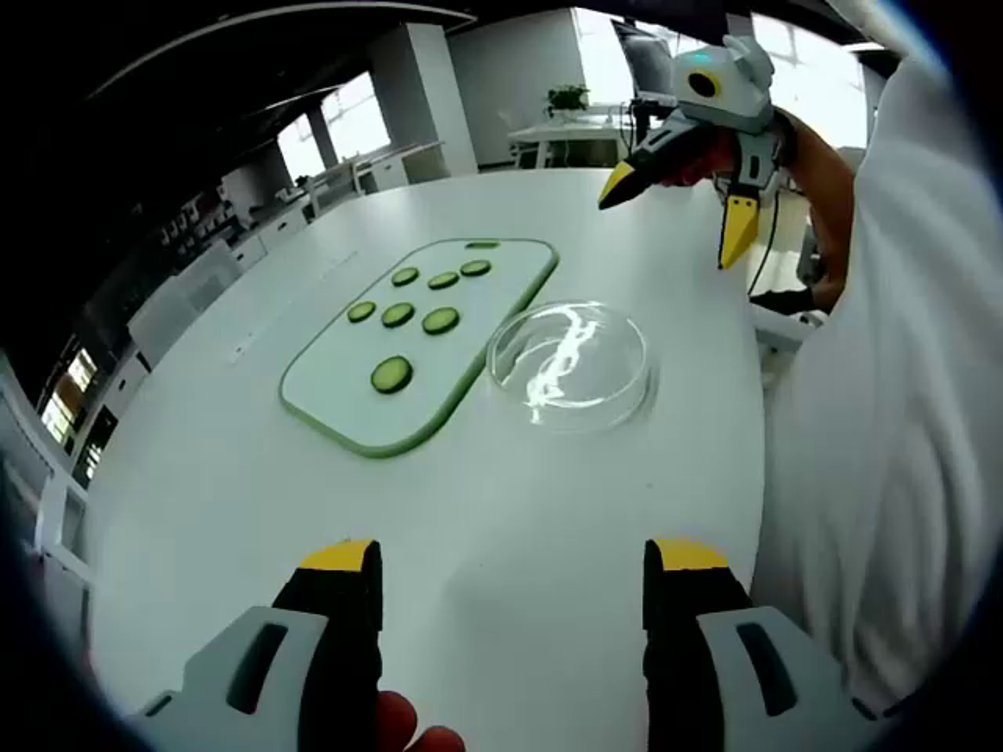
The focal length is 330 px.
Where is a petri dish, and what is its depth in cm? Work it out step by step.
Pixel: (569, 359)
Edges: (488, 366), (649, 366)
Apparent size = 649 − 488 = 161 px
True size ≈ 11.0 cm
Distance from the camera = focal length × true size ÷ apparent size = 330 × 11.0 ÷ 161 = 22.5 cm
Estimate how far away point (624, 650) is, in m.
0.104
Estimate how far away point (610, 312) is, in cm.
25.7
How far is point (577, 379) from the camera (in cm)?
21.5
